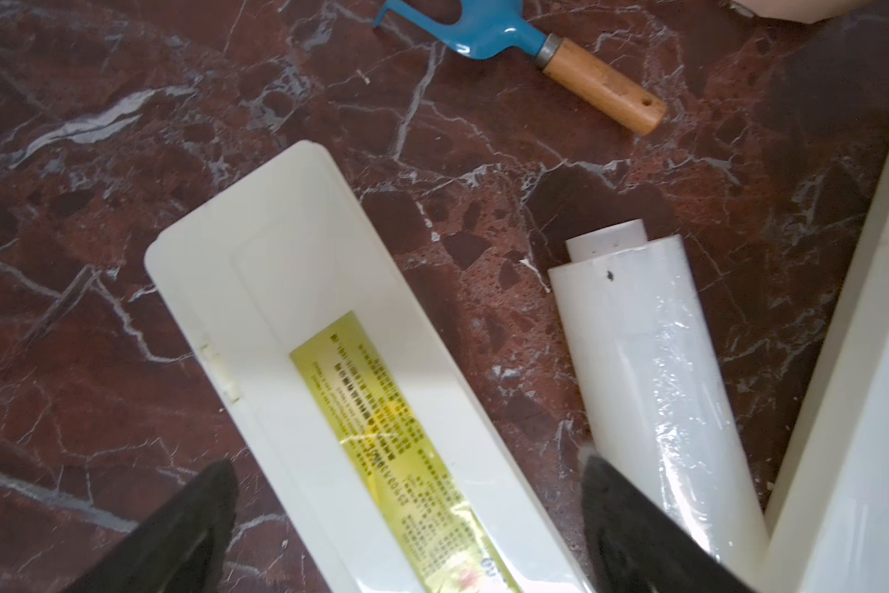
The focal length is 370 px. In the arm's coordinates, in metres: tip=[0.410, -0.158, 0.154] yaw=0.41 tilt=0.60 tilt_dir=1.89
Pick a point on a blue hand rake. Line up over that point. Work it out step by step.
Blue hand rake: pixel (480, 27)
Where the gripper would land: (397, 423)
Offset right in the picture ≈ 0.055 m
Offset up in the picture ≈ 0.211 m
Picture right, in the arm's axes = (cos(yaw), sin(yaw)) = (cos(0.41), sin(0.41)) = (0.917, 0.399)
Picture up, in the arm's axes = (-sin(yaw), cos(yaw)) = (-0.399, 0.917)
Move = offset right × picture right + offset up × picture up = 0.055 × (0.917, 0.399) + 0.211 × (-0.399, 0.917) = (-0.034, 0.215) m
Goal = tip + move = (0.410, -0.158) + (-0.034, 0.215) = (0.376, 0.057) m
Distance to move = √((-0.034)² + 0.215²) = 0.218 m
Already lined up (within 0.02 m)? 0.218 ≥ 0.02, so no
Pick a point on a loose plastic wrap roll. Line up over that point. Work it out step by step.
Loose plastic wrap roll: pixel (648, 375)
Where the gripper would land: (397, 423)
Offset right in the picture ≈ 0.124 m
Offset up in the picture ≈ 0.012 m
Picture right, in the arm's axes = (cos(yaw), sin(yaw)) = (cos(0.41), sin(0.41)) = (0.917, 0.399)
Picture up, in the arm's axes = (-sin(yaw), cos(yaw)) = (-0.399, 0.917)
Move = offset right × picture right + offset up × picture up = 0.124 × (0.917, 0.399) + 0.012 × (-0.399, 0.917) = (0.109, 0.060) m
Goal = tip + move = (0.410, -0.158) + (0.109, 0.060) = (0.519, -0.098) m
Distance to move = √(0.109² + 0.060²) = 0.124 m
Already lined up (within 0.02 m)? 0.124 ≥ 0.02, so no
